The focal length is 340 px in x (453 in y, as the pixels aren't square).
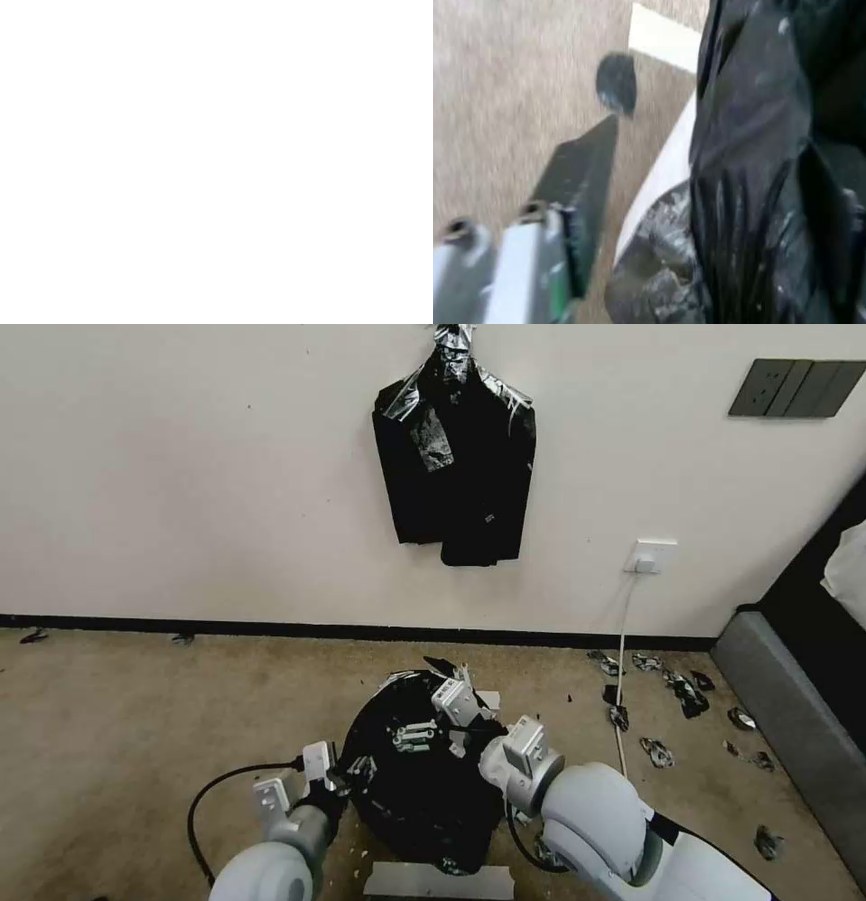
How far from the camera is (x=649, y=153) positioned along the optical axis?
394 mm

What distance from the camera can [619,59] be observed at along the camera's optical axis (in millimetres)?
409

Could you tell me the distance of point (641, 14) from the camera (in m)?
0.436

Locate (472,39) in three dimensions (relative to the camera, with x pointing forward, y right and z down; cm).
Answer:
(35.6, -18.1, -9.5)

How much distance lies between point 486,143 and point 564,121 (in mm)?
75

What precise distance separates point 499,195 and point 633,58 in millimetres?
190

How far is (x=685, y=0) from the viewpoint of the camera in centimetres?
46.8

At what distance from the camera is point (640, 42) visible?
1.394 feet

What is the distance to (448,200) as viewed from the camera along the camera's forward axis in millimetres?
317

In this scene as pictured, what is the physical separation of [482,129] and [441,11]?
0.105 meters

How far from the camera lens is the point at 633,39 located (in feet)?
1.388

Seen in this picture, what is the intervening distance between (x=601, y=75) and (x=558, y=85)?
51mm

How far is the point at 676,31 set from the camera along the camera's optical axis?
450 mm

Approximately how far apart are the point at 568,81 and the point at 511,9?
0.087 meters

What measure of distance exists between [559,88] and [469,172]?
0.108 metres

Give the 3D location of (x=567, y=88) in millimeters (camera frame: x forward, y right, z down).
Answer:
(378, -89, -61)

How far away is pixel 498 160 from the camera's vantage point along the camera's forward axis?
0.338 meters

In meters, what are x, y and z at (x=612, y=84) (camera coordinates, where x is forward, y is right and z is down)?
(0.397, -0.042, -0.068)
